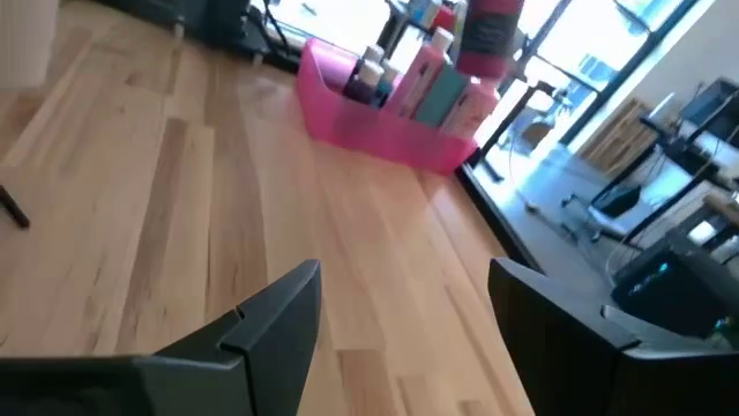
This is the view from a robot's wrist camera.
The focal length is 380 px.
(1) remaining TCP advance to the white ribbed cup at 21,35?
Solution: 21.4 cm
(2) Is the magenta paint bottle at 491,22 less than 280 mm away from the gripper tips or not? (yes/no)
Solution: yes
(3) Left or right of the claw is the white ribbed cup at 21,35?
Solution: left
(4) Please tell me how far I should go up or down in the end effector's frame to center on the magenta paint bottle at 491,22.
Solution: up by 7.9 cm
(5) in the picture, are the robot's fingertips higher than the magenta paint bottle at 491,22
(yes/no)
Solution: no
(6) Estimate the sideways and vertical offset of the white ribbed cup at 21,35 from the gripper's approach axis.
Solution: left by 28.0 cm, then up by 7.9 cm
